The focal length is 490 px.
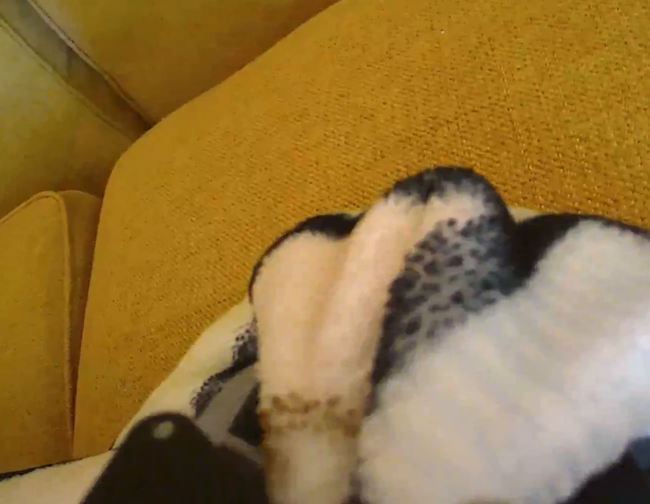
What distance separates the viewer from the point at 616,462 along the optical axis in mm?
67

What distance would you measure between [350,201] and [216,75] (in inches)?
9.33

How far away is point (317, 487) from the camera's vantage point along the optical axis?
0.237 ft

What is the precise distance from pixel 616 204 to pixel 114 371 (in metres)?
0.275

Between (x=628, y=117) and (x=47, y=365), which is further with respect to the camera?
(x=47, y=365)

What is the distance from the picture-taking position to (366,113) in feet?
0.719

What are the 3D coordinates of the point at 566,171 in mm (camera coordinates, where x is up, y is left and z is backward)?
(26, -80, -152)

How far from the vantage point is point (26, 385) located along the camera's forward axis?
0.350 m

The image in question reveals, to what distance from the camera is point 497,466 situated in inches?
2.57

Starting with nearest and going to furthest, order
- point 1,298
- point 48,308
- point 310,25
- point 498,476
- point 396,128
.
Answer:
point 498,476 → point 396,128 → point 310,25 → point 48,308 → point 1,298

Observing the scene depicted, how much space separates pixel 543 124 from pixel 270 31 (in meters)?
0.243

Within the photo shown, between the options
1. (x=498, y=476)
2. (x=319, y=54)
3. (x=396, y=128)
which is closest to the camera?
(x=498, y=476)

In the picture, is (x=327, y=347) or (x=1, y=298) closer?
(x=327, y=347)

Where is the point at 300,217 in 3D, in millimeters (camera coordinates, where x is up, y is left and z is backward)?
(15, 12, -225)

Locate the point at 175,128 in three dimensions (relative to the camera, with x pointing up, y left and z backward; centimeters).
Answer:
(8.3, 10.4, -33.1)

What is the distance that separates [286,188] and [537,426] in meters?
0.186

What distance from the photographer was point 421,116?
19.8 cm

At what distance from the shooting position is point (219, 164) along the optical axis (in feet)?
0.920

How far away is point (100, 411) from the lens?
291mm

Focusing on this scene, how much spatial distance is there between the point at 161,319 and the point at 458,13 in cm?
22.0

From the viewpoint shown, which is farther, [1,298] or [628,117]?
[1,298]

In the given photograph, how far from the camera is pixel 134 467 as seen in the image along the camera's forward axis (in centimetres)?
7.5

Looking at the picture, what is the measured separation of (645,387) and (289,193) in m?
0.188
